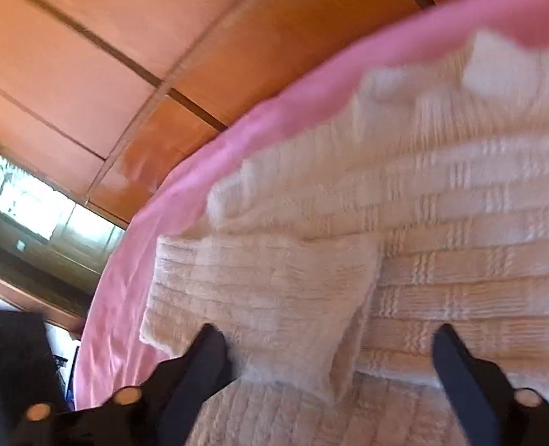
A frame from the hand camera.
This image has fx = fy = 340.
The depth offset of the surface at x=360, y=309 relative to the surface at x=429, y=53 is -2.7 inches.
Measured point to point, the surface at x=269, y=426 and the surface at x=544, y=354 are 6.4 inches apart.
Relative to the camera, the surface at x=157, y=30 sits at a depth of 14.7 inches.
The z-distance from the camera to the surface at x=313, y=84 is 13.9 inches.
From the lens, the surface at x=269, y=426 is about 7.3 inches away.
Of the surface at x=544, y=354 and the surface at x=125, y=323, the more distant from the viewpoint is the surface at x=125, y=323.
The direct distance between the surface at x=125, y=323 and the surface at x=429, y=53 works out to 21.3 inches.
